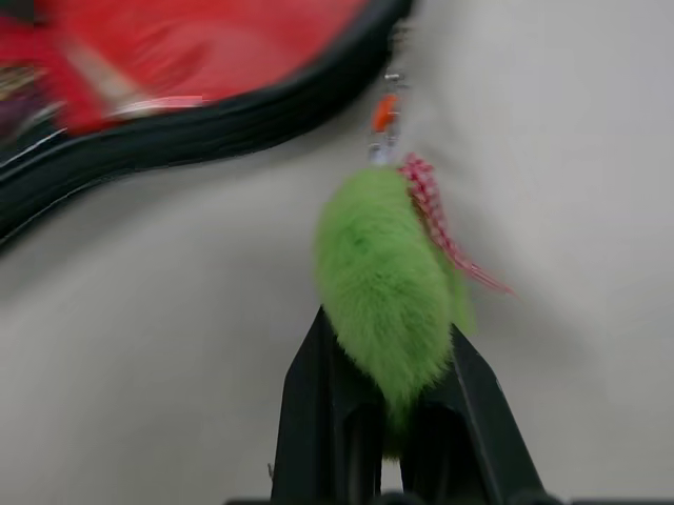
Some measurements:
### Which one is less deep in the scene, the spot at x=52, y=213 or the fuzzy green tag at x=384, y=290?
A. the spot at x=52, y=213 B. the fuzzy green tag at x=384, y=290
B

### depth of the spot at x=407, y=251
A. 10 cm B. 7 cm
B

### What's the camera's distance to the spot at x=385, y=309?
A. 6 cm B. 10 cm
A

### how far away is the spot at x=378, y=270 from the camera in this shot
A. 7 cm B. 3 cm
A

